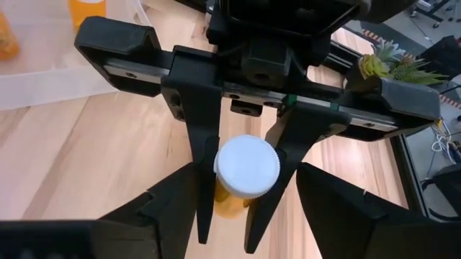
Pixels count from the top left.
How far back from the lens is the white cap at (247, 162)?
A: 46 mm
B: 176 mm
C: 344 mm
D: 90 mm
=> D
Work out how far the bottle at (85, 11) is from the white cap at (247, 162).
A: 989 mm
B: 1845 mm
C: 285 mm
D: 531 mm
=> C
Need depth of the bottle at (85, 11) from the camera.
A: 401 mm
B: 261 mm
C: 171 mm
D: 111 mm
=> B
